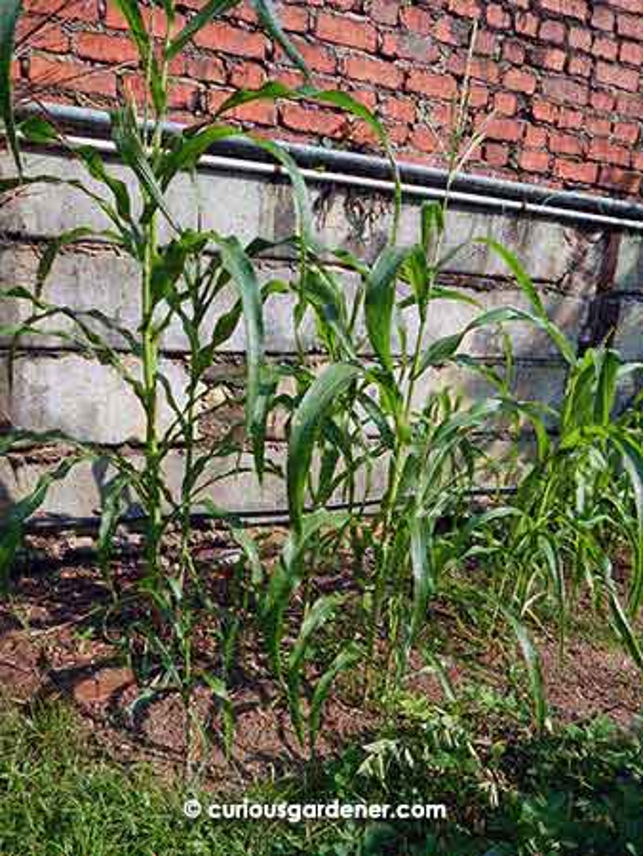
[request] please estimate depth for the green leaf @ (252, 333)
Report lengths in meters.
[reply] Close to 1.94 meters.
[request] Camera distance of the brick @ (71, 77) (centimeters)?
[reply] Roughly 286 centimeters from the viewpoint.
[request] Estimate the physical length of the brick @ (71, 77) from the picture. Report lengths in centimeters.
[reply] Probably 22 centimeters.
